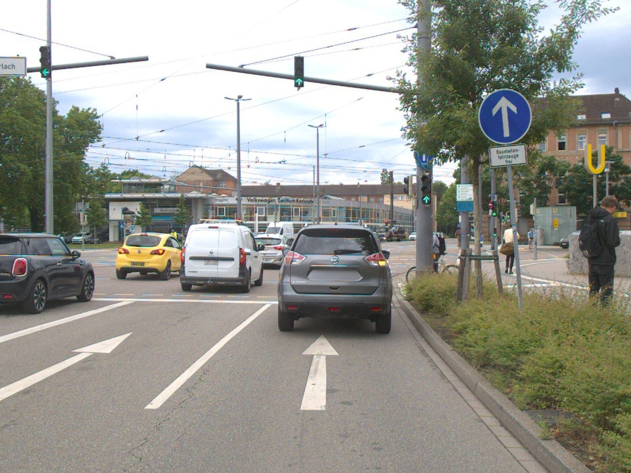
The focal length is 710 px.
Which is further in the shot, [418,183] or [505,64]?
[418,183]

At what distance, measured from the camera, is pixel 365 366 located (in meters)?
8.39

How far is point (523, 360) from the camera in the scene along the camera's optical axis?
6870 mm

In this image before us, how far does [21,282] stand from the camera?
12154mm

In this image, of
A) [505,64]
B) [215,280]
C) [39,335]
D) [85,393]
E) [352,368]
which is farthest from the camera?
[215,280]

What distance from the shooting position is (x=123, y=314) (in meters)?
13.2

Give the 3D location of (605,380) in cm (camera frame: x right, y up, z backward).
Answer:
(202, -95, -496)

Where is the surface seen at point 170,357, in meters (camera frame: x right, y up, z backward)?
(-1.79, -1.43, -8.74)

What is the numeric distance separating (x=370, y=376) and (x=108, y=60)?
1453cm

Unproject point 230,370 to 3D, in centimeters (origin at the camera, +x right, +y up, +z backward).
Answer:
(-96, -145, -805)

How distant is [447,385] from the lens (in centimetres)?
739

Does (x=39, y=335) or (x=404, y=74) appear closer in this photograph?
(x=39, y=335)

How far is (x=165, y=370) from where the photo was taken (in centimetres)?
789

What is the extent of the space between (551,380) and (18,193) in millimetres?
80863

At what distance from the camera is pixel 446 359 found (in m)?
9.03

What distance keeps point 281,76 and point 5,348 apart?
40.8 ft

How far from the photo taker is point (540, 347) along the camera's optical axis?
21.4 ft

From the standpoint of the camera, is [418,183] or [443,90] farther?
[418,183]

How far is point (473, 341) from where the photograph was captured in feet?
28.7

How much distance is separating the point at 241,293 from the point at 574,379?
13.8 metres

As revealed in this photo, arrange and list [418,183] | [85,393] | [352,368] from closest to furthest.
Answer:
[85,393], [352,368], [418,183]

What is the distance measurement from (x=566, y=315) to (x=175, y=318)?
296 inches

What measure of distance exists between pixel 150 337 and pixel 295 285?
2.29 metres
